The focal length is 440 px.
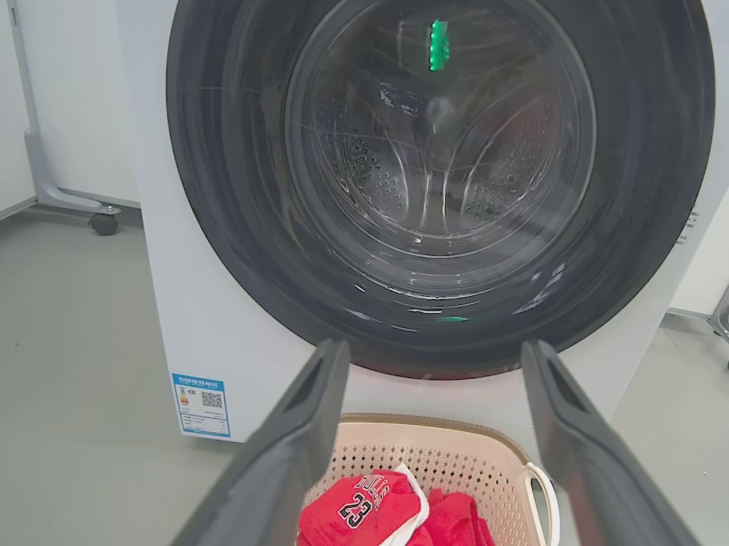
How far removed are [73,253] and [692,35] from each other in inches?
45.08

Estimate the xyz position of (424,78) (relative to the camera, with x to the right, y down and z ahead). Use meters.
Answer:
(0.057, -0.181, 0.415)

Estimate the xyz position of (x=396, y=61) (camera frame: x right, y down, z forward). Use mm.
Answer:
(31, -194, 413)

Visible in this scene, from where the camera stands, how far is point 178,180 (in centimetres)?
46.7

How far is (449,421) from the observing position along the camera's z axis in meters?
0.560

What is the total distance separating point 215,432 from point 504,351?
405 mm

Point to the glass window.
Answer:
[443,146]

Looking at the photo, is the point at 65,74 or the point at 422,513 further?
the point at 65,74

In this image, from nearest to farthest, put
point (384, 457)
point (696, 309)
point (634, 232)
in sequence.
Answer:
point (634, 232)
point (384, 457)
point (696, 309)

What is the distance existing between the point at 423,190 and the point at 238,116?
186 millimetres

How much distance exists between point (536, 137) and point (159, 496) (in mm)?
595

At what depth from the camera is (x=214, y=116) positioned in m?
0.419

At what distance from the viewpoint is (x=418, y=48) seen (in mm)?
401

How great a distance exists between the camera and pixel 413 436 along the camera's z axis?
54.5cm

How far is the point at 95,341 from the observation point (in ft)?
2.596

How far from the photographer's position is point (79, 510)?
524 mm

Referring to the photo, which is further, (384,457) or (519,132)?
(384,457)

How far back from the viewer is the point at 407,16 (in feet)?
1.270
